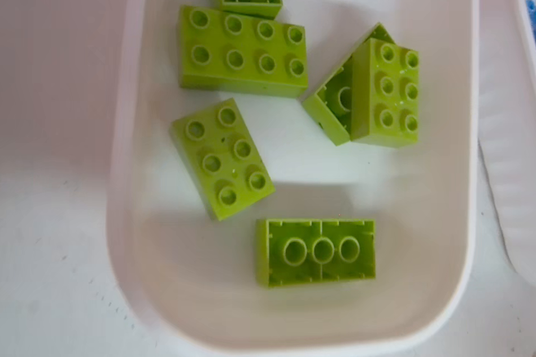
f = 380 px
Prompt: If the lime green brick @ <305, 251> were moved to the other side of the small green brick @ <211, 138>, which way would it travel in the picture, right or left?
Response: Left

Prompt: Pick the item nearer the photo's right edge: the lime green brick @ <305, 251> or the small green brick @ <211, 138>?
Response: The lime green brick

